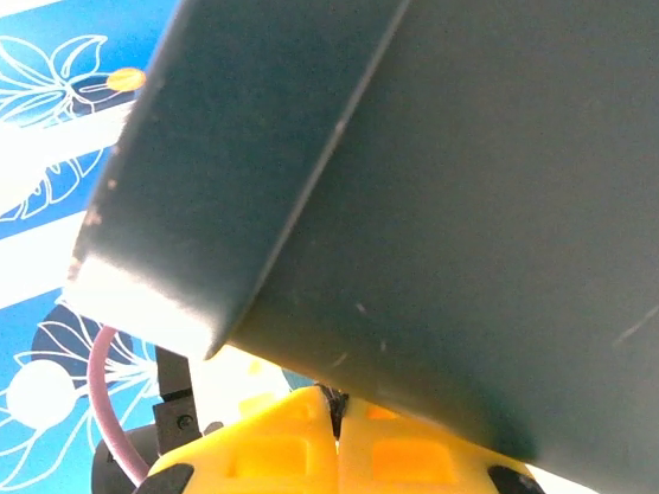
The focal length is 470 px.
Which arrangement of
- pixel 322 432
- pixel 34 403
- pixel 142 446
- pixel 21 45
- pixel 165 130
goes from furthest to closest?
pixel 34 403, pixel 21 45, pixel 142 446, pixel 322 432, pixel 165 130

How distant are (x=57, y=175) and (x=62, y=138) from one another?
0.07 meters

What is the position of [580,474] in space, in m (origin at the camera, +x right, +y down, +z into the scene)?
(0.035, 0.032, 0.064)

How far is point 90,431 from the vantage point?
2.396ft

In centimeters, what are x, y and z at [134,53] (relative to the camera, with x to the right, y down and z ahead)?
(-28.7, -28.4, 67.8)

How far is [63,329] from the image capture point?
0.75 m

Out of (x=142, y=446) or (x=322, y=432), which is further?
(x=142, y=446)

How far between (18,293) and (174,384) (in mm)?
738

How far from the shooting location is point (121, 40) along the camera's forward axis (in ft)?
2.12

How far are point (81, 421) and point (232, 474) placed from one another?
0.81 metres

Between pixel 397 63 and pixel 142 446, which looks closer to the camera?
pixel 397 63

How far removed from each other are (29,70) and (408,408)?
2.489ft

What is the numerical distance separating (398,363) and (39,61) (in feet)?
2.44

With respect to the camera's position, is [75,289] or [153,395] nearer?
[75,289]

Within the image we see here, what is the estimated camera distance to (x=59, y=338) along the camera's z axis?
29.58 inches

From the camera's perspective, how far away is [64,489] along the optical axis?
71.4cm

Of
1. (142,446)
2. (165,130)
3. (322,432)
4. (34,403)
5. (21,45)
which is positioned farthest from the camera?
(34,403)

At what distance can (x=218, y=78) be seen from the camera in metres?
0.05

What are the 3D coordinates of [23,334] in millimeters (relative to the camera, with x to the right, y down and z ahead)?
(-497, 142, 750)

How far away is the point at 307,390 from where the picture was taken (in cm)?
8.8

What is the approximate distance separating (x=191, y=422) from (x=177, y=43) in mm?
158

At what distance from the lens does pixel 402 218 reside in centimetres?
5.3

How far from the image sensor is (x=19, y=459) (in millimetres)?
718
